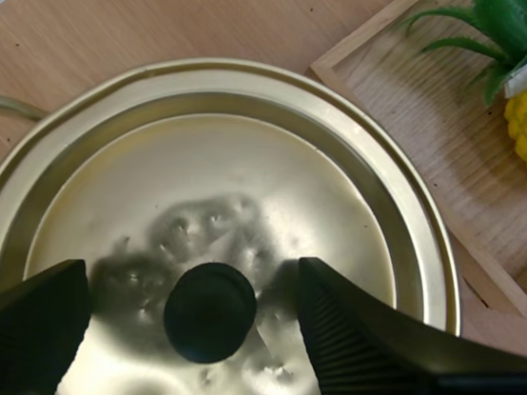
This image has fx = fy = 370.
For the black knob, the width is 1 in.
